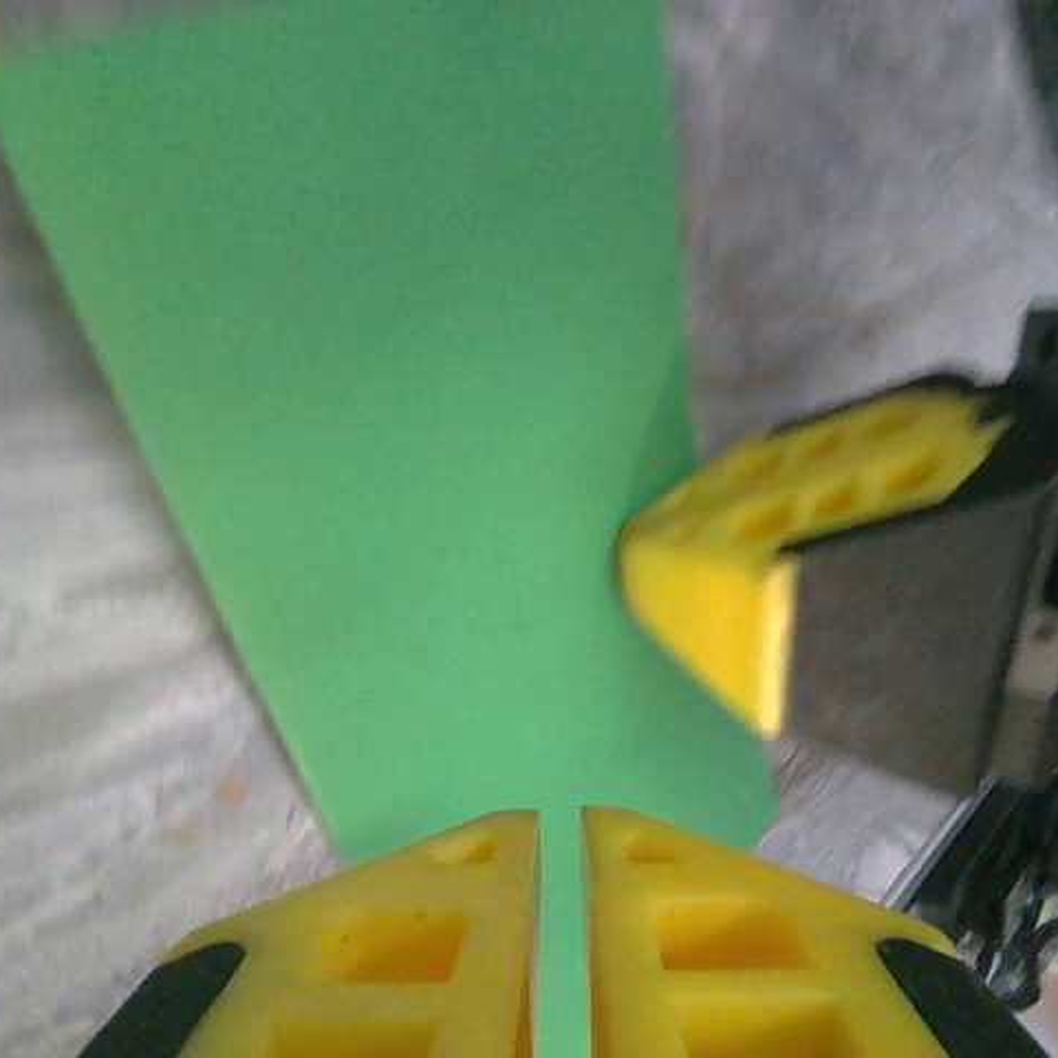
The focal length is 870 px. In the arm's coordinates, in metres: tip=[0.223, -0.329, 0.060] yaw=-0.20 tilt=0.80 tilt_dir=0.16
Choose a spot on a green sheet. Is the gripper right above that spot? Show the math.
Green sheet: at (360, 236)
Spot straight below the gripper: (331, 723)
Gap right in the picture ≈ 0.006 m
Gap up in the picture ≈ 0.069 m
Picture right, in the arm's axes = (cos(yaw), sin(yaw)) = (cos(-0.20), sin(-0.20)) = (0.980, -0.199)
Picture up, in the arm's axes = (-sin(yaw), cos(yaw)) = (0.199, 0.980)
Move = gap right × picture right + gap up × picture up = 0.006 × (0.980, -0.199) + 0.069 × (0.199, 0.980) = (0.020, 0.066) m
Target = tip + move = (0.223, -0.329) + (0.020, 0.066) = (0.243, -0.263) m
Distance to move = √(0.020² + 0.066²) = 0.069 m
Lined up (within 0.02 m)? 0.069 ≥ 0.02, so no
